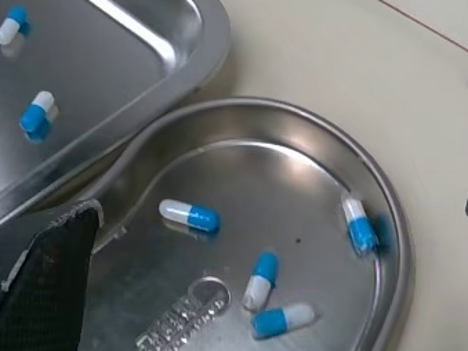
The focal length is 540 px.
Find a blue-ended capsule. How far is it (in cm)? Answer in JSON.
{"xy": [202, 219], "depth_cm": 19.3}
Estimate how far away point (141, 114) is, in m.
0.202
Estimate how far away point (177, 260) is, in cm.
19.0
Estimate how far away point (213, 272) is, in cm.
18.8
